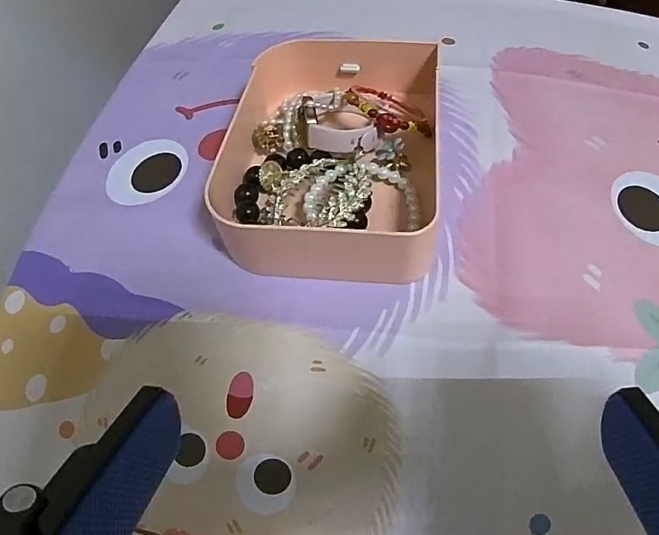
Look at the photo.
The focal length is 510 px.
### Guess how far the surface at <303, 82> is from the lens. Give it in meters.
0.377 meters

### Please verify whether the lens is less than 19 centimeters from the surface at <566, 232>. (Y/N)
N

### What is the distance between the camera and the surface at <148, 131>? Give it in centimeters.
38.4 centimeters

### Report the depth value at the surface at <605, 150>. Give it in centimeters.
33.0 centimeters

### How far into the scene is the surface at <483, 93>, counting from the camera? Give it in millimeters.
373 millimeters

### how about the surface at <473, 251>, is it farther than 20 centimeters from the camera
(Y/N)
Y

